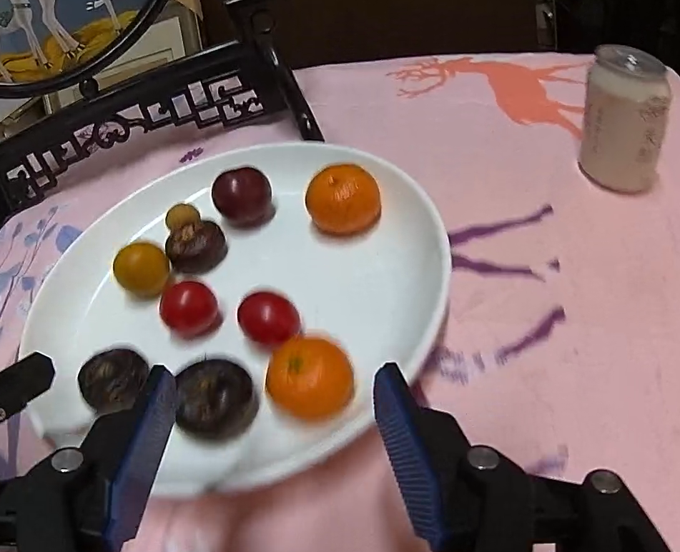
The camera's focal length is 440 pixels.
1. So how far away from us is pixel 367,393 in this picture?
0.183m
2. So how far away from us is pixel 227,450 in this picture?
0.184m
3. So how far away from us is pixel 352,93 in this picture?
0.425m
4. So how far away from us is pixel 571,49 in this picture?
0.800m
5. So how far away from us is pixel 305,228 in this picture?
0.286m
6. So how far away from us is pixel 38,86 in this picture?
0.314m
